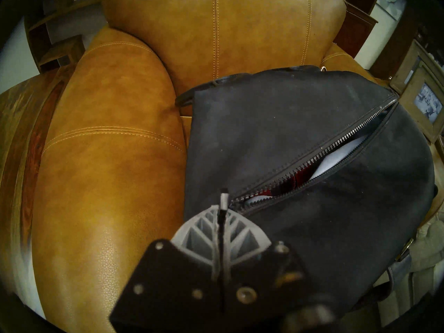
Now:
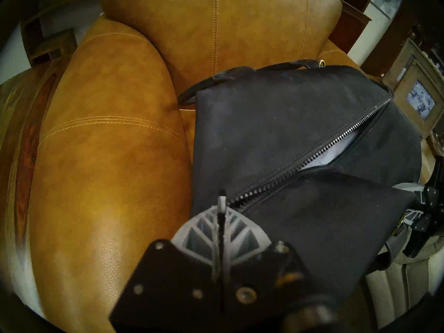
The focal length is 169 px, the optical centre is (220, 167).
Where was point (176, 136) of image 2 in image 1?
[173, 145]
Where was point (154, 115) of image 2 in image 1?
[152, 125]
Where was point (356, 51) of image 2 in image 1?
[363, 54]
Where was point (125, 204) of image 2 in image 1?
[118, 213]
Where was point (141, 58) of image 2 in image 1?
[142, 68]
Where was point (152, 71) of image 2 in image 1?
[152, 80]
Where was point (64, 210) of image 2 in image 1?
[62, 217]
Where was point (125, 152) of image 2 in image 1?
[121, 162]
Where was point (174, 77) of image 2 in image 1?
[176, 86]
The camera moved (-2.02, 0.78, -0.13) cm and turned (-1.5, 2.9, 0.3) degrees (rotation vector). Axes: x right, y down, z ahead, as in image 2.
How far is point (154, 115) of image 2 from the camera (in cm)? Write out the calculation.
In image 1: (152, 125)
Lens distortion: small
With the camera's turn undone = (152, 125) rotated by (1.5, -2.9, -0.3) degrees = (141, 120)
Parallax in x = 141 - 154 = -13 px
Pixels from centre = 141 - 220 = -79 px
Depth = (focal length × move right - pixels from centre × move ahead) / parallax = (169 × (-2.02) - (-79) × (-0.13)) / (-13) = (-341.38 - 10.27) / (-13) = -351.65 / (-13) = 27.0 cm
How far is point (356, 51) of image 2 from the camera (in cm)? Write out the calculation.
In image 1: (363, 54)
Lens distortion: too large to triangulate
Depth ≈ 193.3 cm
